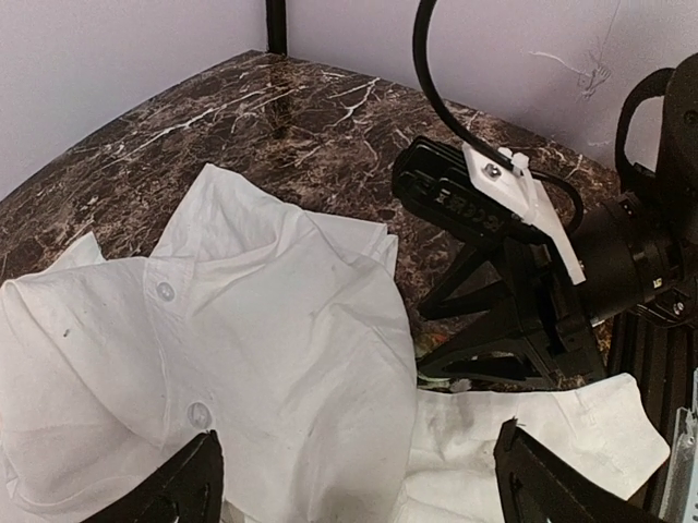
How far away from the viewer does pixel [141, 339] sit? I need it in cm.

13.3 centimetres

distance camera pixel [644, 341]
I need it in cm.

26.0 centimetres

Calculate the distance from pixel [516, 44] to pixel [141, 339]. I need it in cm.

58.3 centimetres

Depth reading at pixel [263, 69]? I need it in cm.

58.9 centimetres

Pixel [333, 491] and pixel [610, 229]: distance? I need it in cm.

17.2 centimetres

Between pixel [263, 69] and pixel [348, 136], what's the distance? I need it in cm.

27.6 centimetres

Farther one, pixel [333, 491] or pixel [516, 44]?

pixel [516, 44]

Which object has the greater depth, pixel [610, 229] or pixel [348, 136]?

pixel [348, 136]

